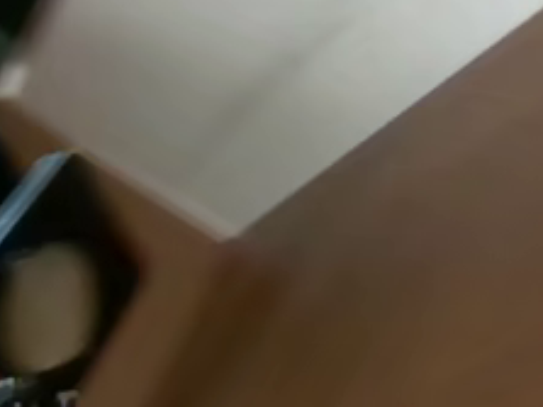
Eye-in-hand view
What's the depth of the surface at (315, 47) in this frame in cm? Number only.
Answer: 84.4
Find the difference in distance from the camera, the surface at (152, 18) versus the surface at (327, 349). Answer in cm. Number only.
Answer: 26.5
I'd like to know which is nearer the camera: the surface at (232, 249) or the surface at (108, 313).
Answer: surface at (108, 313)
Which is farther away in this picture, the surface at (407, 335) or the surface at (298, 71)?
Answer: surface at (298, 71)
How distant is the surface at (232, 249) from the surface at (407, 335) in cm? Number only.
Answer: 67.6
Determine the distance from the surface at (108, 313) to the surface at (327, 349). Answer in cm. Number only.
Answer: 37.0
